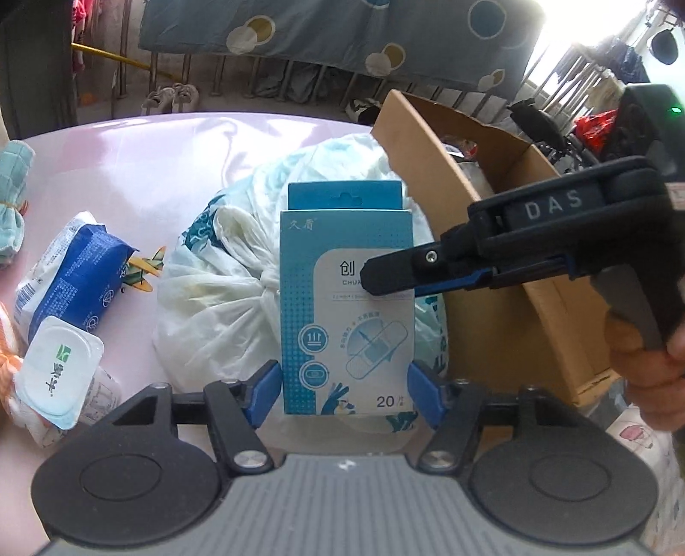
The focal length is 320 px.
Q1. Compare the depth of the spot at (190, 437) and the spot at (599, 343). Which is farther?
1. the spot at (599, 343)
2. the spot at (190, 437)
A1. 1. the spot at (599, 343)

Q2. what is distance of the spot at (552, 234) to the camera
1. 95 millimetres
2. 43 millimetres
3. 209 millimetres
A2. 1. 95 millimetres

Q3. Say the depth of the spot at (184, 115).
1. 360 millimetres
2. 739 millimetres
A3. 1. 360 millimetres

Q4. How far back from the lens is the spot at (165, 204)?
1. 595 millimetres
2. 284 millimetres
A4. 2. 284 millimetres

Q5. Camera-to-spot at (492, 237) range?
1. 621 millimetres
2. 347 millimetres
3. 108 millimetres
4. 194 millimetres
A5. 3. 108 millimetres

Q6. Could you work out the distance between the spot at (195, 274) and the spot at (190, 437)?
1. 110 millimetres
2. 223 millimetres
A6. 1. 110 millimetres

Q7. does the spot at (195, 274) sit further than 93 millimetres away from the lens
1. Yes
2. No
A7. 1. Yes

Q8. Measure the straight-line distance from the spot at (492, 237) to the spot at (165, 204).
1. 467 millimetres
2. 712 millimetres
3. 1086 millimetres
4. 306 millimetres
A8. 4. 306 millimetres

